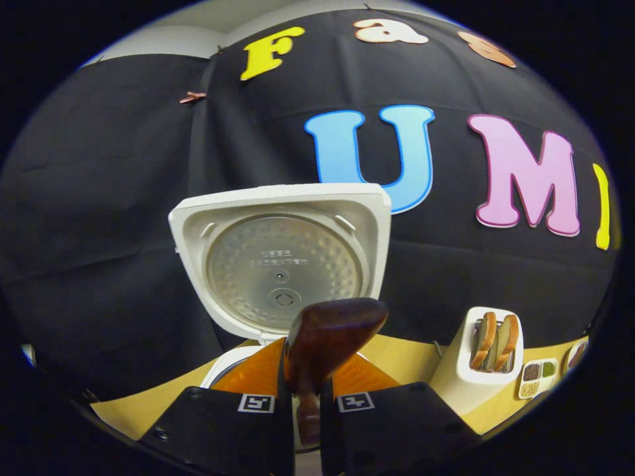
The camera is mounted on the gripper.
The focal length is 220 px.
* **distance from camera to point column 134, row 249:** 57 cm
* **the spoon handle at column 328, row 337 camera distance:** 6 cm
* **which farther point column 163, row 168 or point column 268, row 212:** Point column 163, row 168
